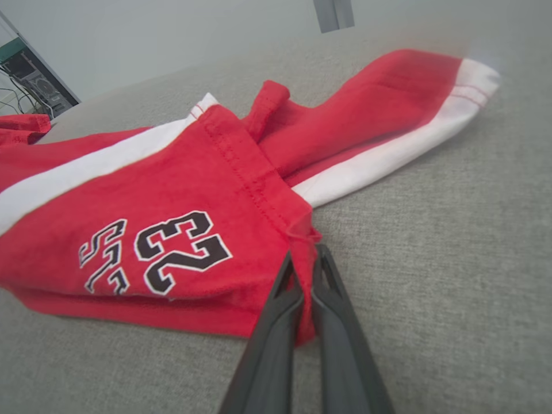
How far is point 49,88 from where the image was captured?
1.66m

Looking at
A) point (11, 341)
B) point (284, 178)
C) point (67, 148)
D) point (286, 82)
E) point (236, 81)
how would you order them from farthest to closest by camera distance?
point (236, 81) > point (286, 82) > point (67, 148) > point (11, 341) > point (284, 178)

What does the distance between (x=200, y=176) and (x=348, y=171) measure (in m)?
0.07

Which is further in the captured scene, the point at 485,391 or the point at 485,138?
the point at 485,138

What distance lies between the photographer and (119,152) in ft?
0.54

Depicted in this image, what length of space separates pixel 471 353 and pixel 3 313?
0.901 feet

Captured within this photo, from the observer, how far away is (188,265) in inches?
4.52

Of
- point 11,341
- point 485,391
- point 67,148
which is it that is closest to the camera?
point 485,391

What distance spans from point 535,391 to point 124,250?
154mm

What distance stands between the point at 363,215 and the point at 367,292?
0.04 meters

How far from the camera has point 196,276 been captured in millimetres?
111

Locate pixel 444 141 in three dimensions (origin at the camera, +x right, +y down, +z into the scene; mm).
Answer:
(85, -33, 139)

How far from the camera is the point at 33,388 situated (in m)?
0.14

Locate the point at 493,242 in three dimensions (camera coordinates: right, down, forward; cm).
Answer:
(8.3, 1.3, 9.9)

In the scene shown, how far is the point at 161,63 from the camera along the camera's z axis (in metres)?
0.85

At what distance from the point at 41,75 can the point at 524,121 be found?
213.0 cm

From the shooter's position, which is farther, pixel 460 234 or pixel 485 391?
pixel 460 234

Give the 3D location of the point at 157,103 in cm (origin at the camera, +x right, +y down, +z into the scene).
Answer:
(-13.6, -11.9, 35.0)

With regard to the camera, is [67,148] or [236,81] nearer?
[67,148]

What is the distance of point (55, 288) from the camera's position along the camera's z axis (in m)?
0.14

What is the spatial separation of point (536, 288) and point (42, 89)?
7.175 ft

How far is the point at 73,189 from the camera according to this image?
0.16 metres

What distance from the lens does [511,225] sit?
3.95 inches
